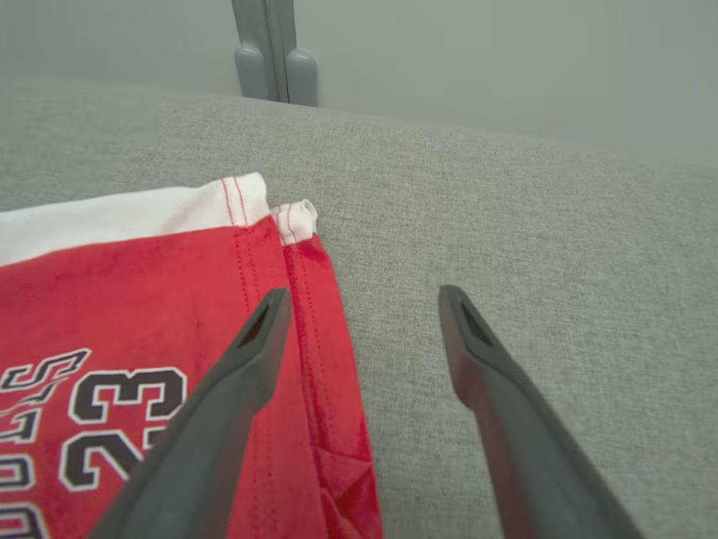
Operator: How far away does the surface at 52,314 sit from the point where this was shot?
Robot: It's roughly 12.4 centimeters from the lens.
Operator: How far away does the surface at 668,46 sit from the point where this was shot?
Robot: It's roughly 39.5 centimeters from the lens.
Operator: How far away does the surface at 592,44 sit from the point where this was shot?
Robot: It's roughly 40.6 centimeters from the lens.
Operator: How far away does the surface at 373,236 sit from the point where this was shot?
Robot: It's roughly 17.5 centimeters from the lens.
Operator: How far away does the surface at 234,380 sit from the point where this was shot?
Robot: It's roughly 7.3 centimeters from the lens.
Operator: How far away does the surface at 464,454 sit from the point where this was shot?
Robot: It's roughly 12.9 centimeters from the lens.
Operator: Say the depth of the surface at 530,69.
Robot: I'd say 44.0 centimeters.
